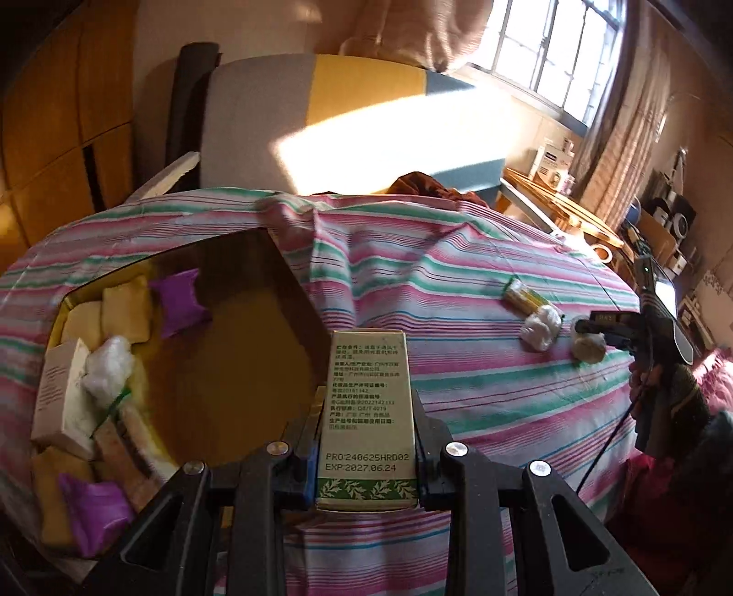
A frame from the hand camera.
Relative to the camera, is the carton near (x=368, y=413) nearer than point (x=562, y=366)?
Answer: yes
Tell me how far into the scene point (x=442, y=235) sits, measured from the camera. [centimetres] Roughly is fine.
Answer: 43 cm
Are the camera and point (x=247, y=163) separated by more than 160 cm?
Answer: no
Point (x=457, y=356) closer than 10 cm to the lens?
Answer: no
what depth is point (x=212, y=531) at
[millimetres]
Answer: 52 mm
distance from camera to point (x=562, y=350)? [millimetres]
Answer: 322 mm
